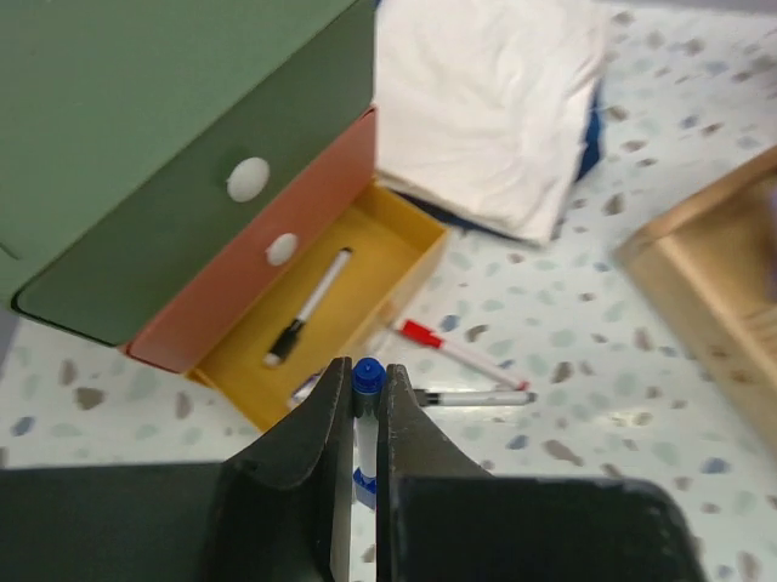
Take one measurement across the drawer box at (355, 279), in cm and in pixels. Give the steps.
True size ≈ 19.4 cm
Edges: (235, 403), (421, 212)
Size in the image = √((421 - 235)² + (403 - 212)²) = 267 px
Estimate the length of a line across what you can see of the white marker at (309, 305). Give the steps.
True size ≈ 11.1 cm
Edges: (269, 366), (348, 248)
Size in the image = √((348 - 269)² + (366 - 248)²) = 142 px
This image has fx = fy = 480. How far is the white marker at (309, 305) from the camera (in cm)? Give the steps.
Distance from the camera = focal length × true size / size in the image = 480 × 11.1 / 142 = 37.5 cm
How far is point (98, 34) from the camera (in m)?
0.189
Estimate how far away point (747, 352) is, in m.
0.324
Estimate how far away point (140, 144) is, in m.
0.172
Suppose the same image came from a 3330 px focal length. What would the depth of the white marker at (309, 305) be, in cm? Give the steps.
Distance from the camera = focal length × true size / size in the image = 3330 × 11.1 / 142 = 260.3 cm
